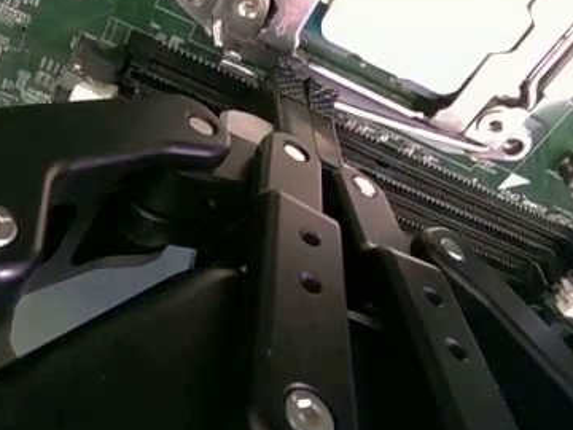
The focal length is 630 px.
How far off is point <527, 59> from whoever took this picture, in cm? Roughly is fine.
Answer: The z-distance from the camera to point <527, 59> is 15 cm.
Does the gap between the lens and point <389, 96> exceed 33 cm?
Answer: no
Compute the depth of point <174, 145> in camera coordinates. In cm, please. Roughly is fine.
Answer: Point <174, 145> lies at roughly 10 cm from the camera.
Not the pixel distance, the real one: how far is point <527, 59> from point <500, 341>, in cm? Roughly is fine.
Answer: Point <527, 59> and point <500, 341> are 8 cm apart.
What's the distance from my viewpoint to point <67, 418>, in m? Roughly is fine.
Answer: Seen from the camera, point <67, 418> lies at a depth of 0.06 m.
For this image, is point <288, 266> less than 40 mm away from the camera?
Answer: no
